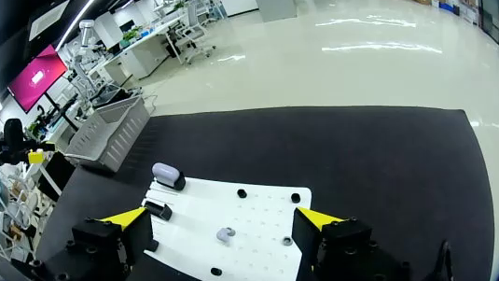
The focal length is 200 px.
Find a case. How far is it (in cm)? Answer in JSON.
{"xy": [168, 175], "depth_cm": 30.8}
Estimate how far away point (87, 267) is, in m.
0.042
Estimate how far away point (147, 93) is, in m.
2.936
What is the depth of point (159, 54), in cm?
373.2
